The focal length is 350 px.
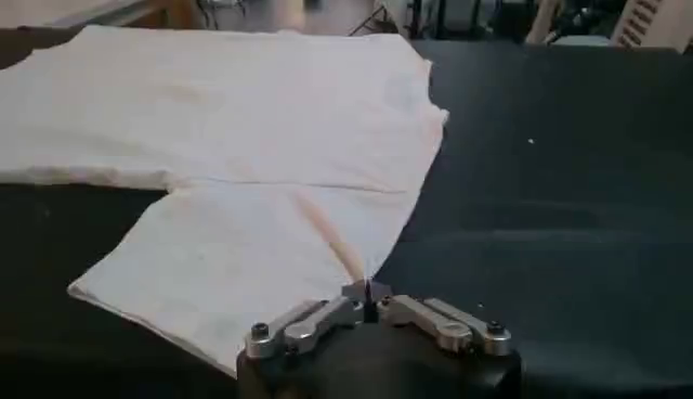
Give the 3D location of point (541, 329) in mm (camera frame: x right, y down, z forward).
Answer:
(114, 73, 206)

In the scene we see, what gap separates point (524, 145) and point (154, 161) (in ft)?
1.191

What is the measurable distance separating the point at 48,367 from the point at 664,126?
57.8 centimetres

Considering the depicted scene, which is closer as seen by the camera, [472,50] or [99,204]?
[99,204]

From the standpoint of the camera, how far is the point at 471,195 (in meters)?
0.300

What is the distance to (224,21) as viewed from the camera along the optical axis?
3.818 metres

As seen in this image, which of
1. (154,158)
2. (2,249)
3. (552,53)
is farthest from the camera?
(552,53)

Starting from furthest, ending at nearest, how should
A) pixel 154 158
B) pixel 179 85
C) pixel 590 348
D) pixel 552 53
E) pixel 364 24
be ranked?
pixel 364 24
pixel 552 53
pixel 179 85
pixel 154 158
pixel 590 348

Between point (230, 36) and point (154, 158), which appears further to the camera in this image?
point (230, 36)

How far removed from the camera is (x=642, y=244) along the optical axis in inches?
10.05

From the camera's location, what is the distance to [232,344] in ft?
0.641

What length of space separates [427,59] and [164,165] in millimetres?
420

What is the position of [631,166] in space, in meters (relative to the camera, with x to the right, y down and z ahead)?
(0.268, -0.036, 0.331)

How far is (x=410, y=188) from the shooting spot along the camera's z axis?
0.998 feet

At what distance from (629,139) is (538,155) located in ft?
0.373

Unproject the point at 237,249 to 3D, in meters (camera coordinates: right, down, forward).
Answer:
(-0.079, 0.032, 0.250)

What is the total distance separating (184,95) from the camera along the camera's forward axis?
0.443 m

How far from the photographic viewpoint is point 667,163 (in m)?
0.334

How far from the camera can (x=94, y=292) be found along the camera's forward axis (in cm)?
22.5

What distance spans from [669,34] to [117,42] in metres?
1.336

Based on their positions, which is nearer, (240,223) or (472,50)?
(240,223)

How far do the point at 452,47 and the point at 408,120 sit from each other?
0.290 meters

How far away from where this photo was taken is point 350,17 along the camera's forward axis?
154.90 inches
